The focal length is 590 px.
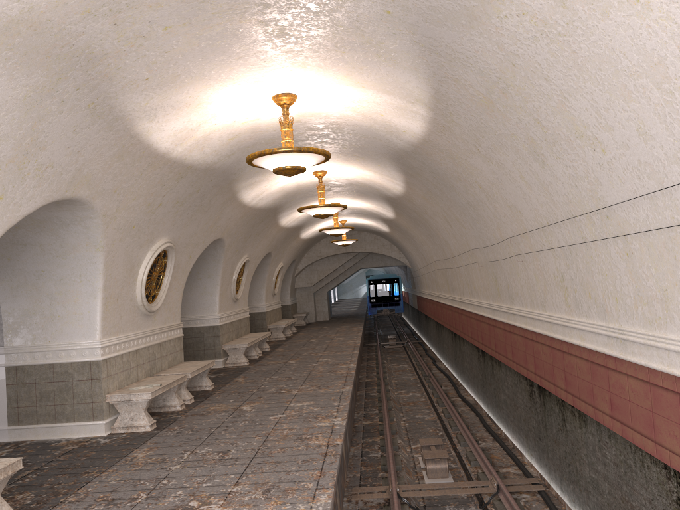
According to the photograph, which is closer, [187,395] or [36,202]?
[36,202]

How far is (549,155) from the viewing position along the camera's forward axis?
4.95 metres

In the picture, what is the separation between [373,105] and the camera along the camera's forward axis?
7023 millimetres

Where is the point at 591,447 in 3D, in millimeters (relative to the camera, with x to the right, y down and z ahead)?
(2555, 1961, 5986)

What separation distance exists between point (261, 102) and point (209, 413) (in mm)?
4480

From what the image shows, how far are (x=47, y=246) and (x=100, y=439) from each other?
251 centimetres

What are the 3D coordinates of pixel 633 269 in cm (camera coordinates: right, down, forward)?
(218, 11, 436)

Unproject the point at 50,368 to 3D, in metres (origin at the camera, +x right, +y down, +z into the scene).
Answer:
(-3.78, 1.49, 7.70)

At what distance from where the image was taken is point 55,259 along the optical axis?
748 cm

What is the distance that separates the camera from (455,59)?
4.79 metres

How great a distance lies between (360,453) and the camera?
9514mm

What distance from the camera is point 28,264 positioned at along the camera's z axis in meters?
7.52

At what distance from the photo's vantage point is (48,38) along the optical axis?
4220mm

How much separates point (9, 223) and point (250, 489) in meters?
3.25

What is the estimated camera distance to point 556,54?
3.72m

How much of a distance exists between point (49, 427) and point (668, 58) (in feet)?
25.9

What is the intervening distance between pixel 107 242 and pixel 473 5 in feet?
17.8

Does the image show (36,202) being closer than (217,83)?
Yes

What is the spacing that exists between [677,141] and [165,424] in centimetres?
702

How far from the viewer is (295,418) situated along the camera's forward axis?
781 centimetres

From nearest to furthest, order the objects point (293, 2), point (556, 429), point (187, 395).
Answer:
point (293, 2), point (556, 429), point (187, 395)

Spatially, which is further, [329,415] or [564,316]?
[329,415]

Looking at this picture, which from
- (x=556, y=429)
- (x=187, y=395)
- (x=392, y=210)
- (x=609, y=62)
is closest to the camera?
(x=609, y=62)
